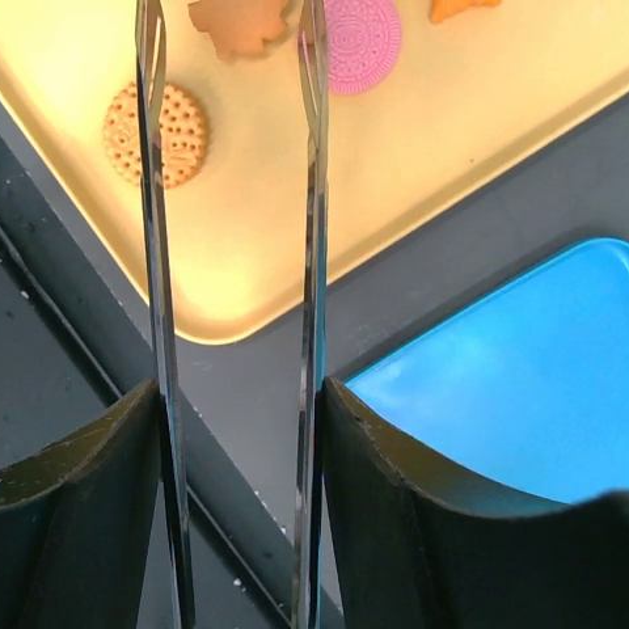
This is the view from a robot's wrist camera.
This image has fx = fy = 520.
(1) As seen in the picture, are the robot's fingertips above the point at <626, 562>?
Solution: Yes.
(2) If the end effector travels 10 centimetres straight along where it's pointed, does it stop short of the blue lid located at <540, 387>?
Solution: No
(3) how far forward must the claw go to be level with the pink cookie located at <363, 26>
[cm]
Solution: About 15.8 centimetres.
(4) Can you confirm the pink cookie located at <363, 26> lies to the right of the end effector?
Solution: Yes
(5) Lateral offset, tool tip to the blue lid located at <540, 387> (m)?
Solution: Roughly 0.150 metres right for the blue lid located at <540, 387>.
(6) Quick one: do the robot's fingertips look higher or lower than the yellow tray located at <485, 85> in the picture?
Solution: In the picture, the robot's fingertips appear lower than the yellow tray located at <485, 85>.
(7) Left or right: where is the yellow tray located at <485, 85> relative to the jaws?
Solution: Right!
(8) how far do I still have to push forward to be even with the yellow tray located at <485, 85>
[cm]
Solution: About 14.6 centimetres along the axis.
